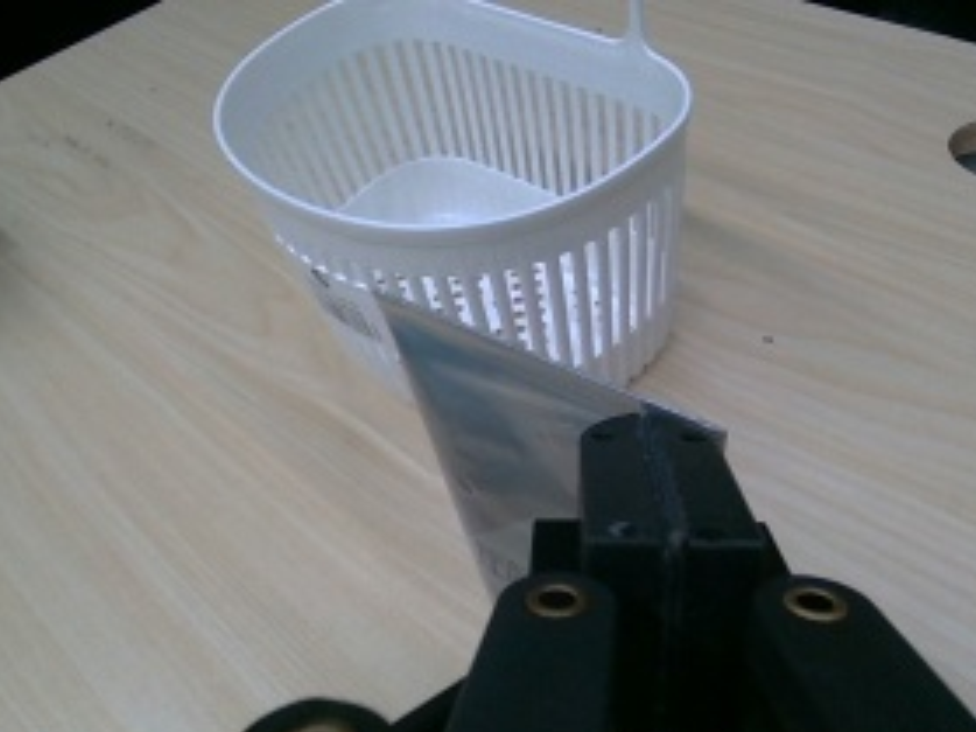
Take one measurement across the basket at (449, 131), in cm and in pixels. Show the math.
True size ≈ 12.4 cm
Opposite edges: (260, 196), (680, 196)
Size in pixels = 680 − 260 = 420 px
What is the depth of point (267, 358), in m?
0.321
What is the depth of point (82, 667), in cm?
24.6
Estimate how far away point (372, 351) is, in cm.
26.6
